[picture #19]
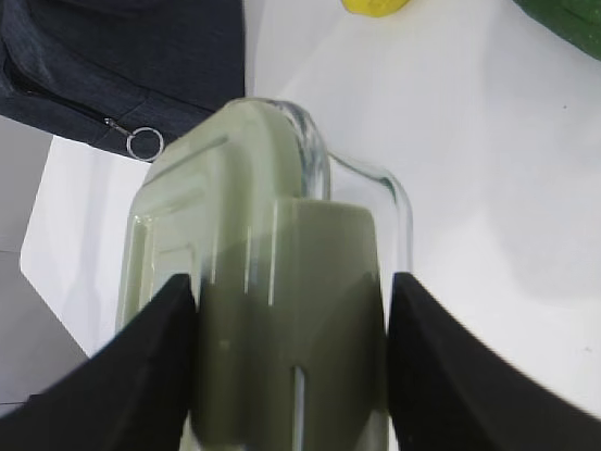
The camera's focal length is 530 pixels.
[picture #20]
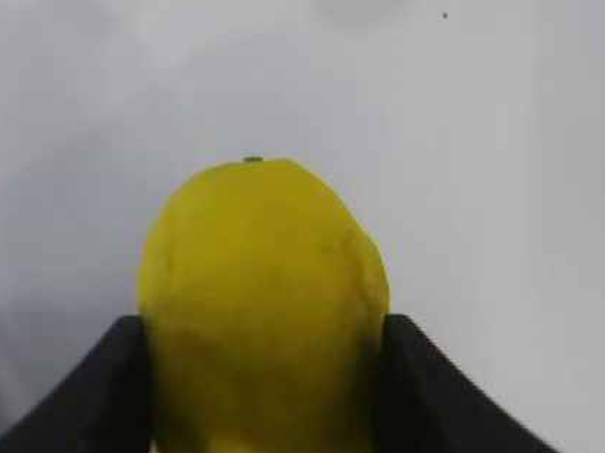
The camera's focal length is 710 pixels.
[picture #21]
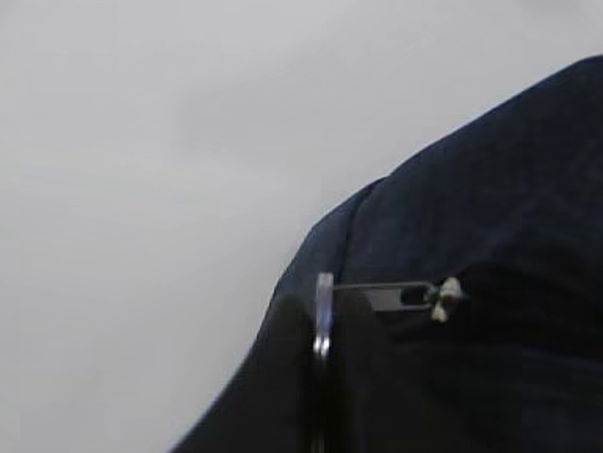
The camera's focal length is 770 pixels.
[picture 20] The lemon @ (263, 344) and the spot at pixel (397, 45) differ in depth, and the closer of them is the lemon @ (263, 344).
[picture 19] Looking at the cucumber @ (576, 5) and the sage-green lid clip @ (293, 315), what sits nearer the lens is the sage-green lid clip.
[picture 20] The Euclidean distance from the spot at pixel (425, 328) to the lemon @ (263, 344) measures 20.5 cm.
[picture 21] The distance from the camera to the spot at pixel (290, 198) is 30.7 cm.
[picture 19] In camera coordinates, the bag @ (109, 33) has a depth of 38.5 cm.
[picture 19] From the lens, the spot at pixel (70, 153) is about 78.4 cm away.
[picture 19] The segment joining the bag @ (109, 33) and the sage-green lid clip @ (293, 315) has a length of 35.5 cm.
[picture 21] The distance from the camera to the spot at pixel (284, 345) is 9.9 cm.
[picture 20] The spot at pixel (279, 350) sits 10.2 cm from the camera.
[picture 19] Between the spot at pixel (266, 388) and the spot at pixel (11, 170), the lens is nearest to the spot at pixel (266, 388).
